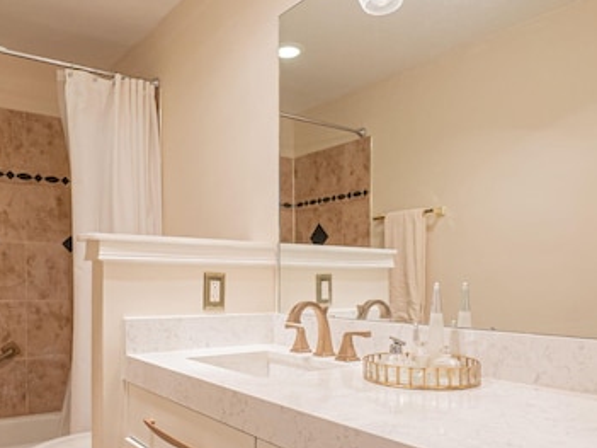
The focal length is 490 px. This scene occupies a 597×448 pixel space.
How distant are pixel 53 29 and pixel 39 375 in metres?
2.08

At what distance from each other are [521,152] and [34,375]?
9.91ft

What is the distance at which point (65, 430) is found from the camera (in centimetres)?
251

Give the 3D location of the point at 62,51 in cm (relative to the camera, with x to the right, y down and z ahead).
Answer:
(-147, -105, 306)

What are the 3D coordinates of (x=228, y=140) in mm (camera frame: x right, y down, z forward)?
(-311, -355, 2165)

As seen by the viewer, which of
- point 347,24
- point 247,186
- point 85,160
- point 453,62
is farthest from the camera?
point 85,160

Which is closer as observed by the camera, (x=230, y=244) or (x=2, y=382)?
(x=230, y=244)

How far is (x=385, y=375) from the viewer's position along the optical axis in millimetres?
1126

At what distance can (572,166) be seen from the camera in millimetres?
1146

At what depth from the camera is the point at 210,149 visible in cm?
230

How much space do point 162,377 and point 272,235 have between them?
790 millimetres

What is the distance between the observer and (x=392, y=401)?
37.0 inches

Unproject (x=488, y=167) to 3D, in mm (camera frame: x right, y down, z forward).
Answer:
(477, -136, 1298)

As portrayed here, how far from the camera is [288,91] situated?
1858 mm

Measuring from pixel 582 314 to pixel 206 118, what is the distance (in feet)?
5.75

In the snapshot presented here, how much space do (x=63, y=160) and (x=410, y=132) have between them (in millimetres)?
2601

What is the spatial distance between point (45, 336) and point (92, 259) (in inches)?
75.4

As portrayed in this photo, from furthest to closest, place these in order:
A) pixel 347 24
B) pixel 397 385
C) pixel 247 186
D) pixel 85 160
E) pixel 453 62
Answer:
pixel 85 160 → pixel 247 186 → pixel 347 24 → pixel 453 62 → pixel 397 385

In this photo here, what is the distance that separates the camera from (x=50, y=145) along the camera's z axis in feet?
10.5

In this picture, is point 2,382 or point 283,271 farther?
point 2,382

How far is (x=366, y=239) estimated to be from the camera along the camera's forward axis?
1590 mm

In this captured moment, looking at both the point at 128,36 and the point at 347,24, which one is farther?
the point at 128,36

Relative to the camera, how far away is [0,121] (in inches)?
119
